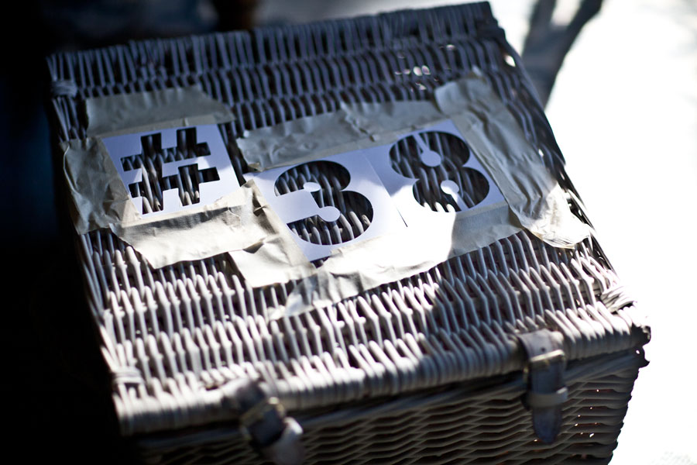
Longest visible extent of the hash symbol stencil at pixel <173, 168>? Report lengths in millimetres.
About 104 millimetres.
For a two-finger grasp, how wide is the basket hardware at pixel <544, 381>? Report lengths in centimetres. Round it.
About 3 centimetres.
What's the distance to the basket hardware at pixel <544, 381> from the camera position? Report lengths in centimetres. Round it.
About 77 centimetres.
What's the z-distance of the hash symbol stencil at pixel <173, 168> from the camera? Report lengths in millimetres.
About 872 millimetres.
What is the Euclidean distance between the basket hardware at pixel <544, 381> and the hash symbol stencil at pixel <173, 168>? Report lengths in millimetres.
About 351 millimetres.
